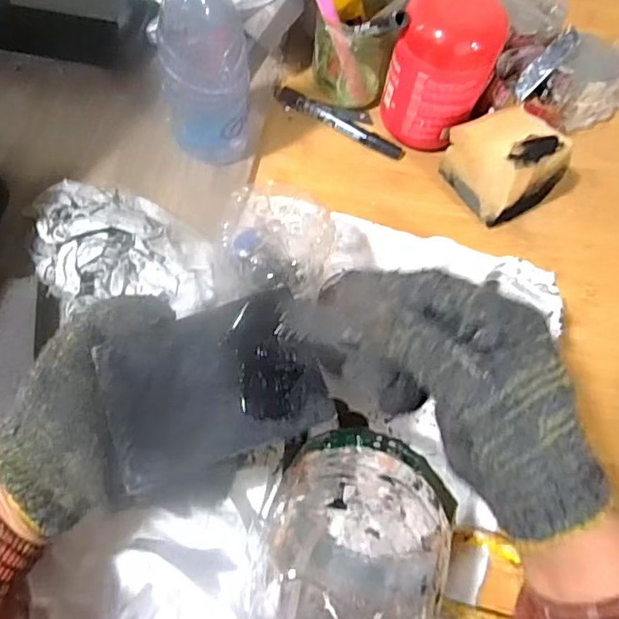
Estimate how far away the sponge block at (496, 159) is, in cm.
48.3
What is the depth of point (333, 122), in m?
0.54
